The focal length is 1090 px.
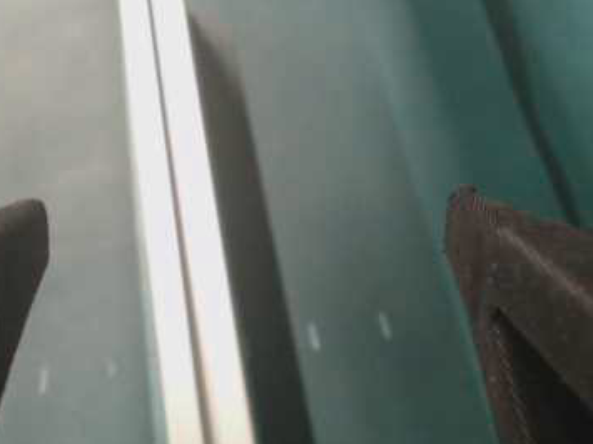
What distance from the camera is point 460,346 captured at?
44.9 centimetres

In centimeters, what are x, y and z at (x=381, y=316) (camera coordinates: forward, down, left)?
(45.8, 3.9, -3.5)

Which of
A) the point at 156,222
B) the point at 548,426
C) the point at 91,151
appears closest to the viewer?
the point at 548,426

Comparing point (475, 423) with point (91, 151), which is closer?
point (475, 423)

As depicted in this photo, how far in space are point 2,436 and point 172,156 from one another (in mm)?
133

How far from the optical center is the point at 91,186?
50.7cm

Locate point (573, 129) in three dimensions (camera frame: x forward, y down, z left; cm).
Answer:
(49.6, -4.2, -12.4)

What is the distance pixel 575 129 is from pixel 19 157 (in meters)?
0.26

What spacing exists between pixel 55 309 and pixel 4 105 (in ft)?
0.42

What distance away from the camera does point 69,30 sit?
1.866 feet

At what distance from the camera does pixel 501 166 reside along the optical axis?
1.627 feet

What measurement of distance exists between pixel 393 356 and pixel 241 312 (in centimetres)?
6.6

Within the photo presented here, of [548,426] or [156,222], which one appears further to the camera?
[156,222]

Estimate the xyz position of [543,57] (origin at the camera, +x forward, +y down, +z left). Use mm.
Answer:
(524, -78, -117)

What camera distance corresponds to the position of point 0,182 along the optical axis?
511 millimetres

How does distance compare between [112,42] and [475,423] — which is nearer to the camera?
[475,423]

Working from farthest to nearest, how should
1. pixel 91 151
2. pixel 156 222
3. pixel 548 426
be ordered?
pixel 91 151 > pixel 156 222 > pixel 548 426

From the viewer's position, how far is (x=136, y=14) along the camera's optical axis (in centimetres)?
49.7

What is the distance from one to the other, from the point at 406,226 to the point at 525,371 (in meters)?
0.35

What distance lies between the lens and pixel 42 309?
0.47m

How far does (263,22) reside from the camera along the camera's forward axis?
561 millimetres

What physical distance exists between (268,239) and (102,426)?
11.0 centimetres

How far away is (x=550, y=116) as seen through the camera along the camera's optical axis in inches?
19.95
